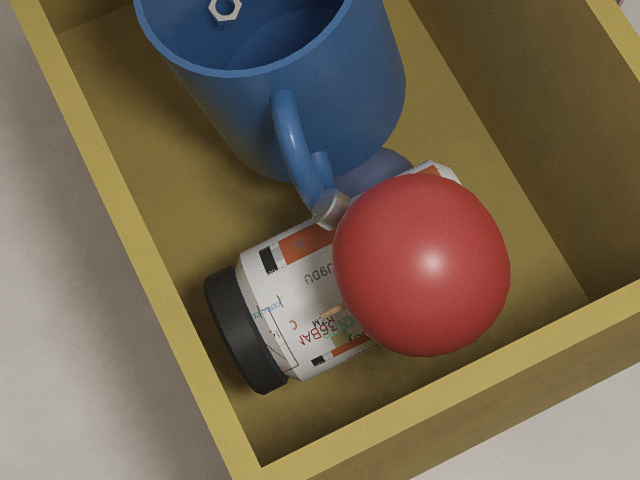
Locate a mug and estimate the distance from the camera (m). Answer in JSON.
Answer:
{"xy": [313, 81], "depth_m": 0.431}

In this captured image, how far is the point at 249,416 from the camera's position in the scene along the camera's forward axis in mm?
534

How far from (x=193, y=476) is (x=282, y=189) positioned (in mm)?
149

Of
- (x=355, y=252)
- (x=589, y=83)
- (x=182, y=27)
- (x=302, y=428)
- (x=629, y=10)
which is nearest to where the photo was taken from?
(x=355, y=252)

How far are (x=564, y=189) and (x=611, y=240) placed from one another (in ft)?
0.12

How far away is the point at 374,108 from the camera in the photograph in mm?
482

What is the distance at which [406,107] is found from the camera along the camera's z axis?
588 mm

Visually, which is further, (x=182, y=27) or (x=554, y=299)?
(x=554, y=299)

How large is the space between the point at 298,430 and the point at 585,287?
155mm

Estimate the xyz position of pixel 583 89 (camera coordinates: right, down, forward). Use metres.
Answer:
(0.105, -0.060, 0.453)

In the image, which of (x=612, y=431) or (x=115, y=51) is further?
(x=115, y=51)

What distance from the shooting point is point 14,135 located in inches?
23.10

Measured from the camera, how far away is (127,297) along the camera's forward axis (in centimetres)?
55.7

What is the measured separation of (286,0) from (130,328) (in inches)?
6.88

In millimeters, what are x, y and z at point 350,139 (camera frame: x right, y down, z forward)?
(13, -43, 487)

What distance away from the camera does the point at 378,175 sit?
1.687 feet

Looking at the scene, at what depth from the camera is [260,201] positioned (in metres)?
0.57

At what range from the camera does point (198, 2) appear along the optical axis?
493 millimetres
